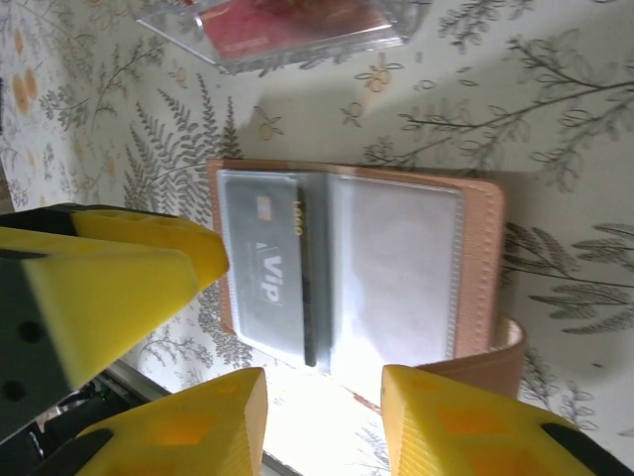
Question: Compute the depth of the grey card at pixel x=263, y=273 in camera coordinates. (Unit: cm) Use a full sentence.
Answer: The photo places the grey card at pixel x=263, y=273 at a depth of 19.1 cm.

Question: What is the depth value of the red card at pixel x=287, y=25 in cm? Use a full sentence.
Answer: Measured from the camera, the red card at pixel x=287, y=25 is 14.5 cm away.

Question: how far away is the card holder at pixel x=396, y=268 from the camera in this shot
(Unit: cm) Use a full sentence.
Answer: Looking through the camera, the card holder at pixel x=396, y=268 is about 14.4 cm away.

